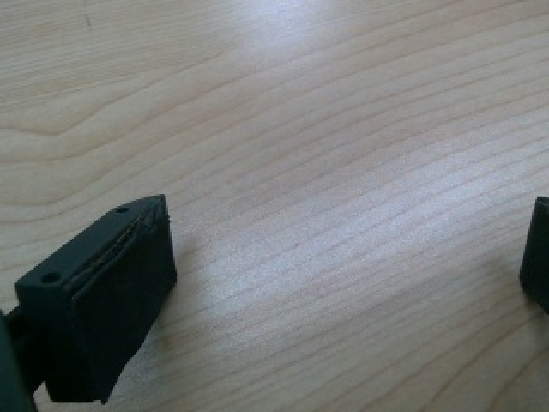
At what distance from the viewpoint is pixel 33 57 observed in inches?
5.40

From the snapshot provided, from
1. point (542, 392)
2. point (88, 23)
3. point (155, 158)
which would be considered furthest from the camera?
point (88, 23)

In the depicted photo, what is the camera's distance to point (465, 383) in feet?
0.266

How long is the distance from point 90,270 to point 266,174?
0.057 metres

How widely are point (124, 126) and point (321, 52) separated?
7.0 centimetres

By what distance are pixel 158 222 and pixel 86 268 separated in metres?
0.021

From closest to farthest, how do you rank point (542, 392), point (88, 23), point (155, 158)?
point (542, 392) < point (155, 158) < point (88, 23)

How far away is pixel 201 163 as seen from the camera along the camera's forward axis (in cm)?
11.2

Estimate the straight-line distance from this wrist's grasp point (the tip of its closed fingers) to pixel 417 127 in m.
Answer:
0.039

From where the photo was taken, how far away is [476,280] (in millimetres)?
91

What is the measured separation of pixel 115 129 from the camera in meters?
0.120

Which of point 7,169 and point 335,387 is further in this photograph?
point 7,169

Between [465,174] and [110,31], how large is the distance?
5.22 inches

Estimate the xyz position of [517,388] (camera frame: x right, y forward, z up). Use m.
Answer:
(0.055, 0.080, -0.042)

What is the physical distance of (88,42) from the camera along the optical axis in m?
0.139

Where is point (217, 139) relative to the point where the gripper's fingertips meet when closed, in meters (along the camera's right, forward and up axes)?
(-0.038, 0.004, 0.027)

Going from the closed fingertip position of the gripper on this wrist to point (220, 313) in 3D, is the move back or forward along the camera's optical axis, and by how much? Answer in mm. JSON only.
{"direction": "back", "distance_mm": 18}

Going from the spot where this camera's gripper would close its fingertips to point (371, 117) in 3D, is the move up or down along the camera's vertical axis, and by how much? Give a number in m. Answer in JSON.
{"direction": "up", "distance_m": 0.034}

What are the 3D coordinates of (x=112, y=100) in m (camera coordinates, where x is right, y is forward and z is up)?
(-0.053, 0.126, 0.035)

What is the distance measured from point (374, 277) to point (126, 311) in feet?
0.189

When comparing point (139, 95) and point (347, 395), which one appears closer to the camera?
point (347, 395)

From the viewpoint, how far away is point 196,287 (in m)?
0.097

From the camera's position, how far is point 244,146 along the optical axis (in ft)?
0.373

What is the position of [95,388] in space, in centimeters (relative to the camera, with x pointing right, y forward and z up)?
(-2.9, 6.4, -3.0)

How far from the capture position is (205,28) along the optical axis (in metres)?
0.137

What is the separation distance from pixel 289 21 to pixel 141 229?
0.324ft
